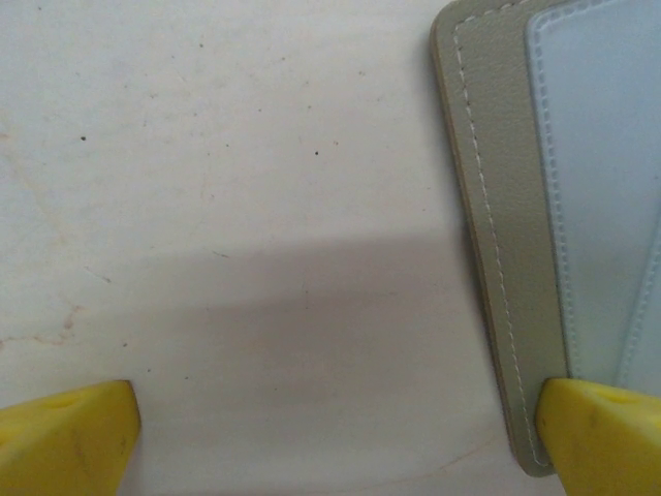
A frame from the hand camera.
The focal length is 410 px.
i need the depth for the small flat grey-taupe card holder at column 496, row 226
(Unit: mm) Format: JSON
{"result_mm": 76}
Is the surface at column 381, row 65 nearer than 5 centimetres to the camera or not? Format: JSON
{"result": false}
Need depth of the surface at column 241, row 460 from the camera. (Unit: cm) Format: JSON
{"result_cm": 9.5}
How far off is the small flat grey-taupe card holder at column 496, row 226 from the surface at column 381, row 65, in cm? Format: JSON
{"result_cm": 3.6}
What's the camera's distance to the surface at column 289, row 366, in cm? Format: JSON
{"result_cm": 8.8}
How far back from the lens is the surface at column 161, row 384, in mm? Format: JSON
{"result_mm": 89}
